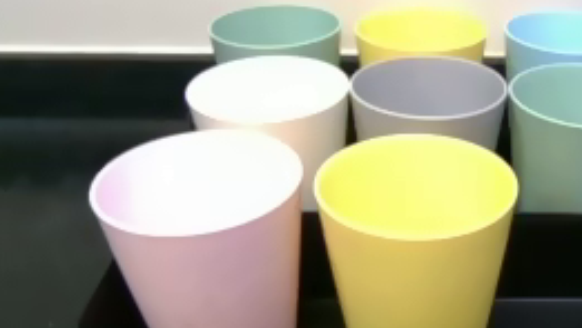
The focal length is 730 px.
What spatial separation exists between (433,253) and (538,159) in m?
0.105

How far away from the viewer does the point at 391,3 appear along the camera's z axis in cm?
46.6

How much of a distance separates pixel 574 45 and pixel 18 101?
36.2 centimetres

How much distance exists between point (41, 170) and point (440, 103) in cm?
25.0

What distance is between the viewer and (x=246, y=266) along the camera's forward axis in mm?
264

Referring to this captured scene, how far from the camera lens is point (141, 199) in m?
0.297

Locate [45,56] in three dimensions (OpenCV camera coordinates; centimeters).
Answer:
(-15.1, -6.7, 51.1)

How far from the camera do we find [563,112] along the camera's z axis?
353 millimetres

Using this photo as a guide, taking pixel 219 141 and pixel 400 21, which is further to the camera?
pixel 400 21

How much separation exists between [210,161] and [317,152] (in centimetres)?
5.5

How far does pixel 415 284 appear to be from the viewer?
9.44 inches

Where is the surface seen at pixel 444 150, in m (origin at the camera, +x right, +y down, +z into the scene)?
(0.062, -0.006, 0.284)

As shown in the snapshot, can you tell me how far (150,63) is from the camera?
1.637 ft

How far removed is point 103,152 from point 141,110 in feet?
0.147

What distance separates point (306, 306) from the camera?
1.095ft

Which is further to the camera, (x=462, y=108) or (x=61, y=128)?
(x=61, y=128)

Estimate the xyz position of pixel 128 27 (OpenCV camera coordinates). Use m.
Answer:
(-0.100, -0.086, 0.505)

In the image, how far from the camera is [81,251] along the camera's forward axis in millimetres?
400

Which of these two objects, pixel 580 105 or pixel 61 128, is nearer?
pixel 580 105

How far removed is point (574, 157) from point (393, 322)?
0.112 metres

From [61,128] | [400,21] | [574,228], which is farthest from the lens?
[61,128]

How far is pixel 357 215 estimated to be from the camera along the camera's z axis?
0.288 metres

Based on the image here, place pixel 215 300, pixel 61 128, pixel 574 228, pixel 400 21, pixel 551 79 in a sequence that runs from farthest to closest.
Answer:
pixel 61 128, pixel 400 21, pixel 551 79, pixel 574 228, pixel 215 300
